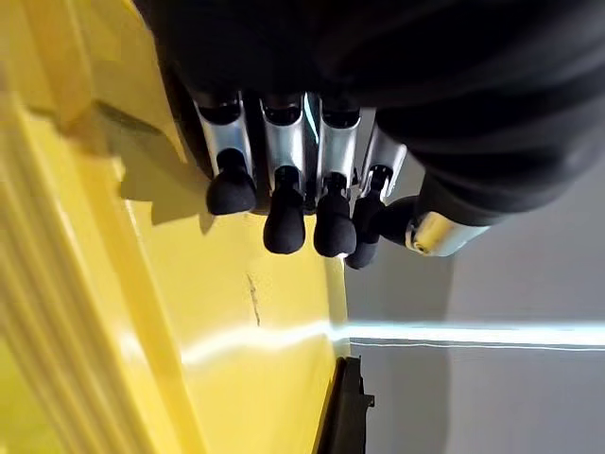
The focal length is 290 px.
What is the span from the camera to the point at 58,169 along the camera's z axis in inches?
3.48

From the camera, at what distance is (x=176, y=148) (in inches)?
5.18

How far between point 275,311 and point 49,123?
0.573 ft

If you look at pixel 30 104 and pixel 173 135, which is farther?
pixel 173 135

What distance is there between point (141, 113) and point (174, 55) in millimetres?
57

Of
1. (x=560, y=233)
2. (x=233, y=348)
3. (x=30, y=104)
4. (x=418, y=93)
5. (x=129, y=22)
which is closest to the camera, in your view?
(x=418, y=93)

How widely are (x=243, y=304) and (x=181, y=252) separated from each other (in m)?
0.06

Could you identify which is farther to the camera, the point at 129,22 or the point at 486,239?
the point at 486,239

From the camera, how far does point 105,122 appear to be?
0.10m

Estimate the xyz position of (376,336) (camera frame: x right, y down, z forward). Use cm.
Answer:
(20.3, 27.6, 88.6)

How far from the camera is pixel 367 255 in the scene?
136mm

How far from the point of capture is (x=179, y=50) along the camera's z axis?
0.07 metres

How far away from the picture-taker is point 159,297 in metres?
0.12

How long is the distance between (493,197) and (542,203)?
0.036 feet

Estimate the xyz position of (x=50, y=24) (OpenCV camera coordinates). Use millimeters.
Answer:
(-77, -65, 86)

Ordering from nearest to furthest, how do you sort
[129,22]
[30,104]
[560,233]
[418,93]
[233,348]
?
[418,93] → [30,104] → [129,22] → [233,348] → [560,233]

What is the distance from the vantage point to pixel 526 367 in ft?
2.54

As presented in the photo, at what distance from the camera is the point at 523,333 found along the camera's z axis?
2.505 ft

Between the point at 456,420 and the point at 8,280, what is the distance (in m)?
1.04

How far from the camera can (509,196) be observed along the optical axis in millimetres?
65

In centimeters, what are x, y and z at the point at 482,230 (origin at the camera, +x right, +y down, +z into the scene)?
(5.2, -0.4, 9.0)

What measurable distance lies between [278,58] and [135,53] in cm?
8.6

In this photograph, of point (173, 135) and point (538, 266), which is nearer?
point (173, 135)
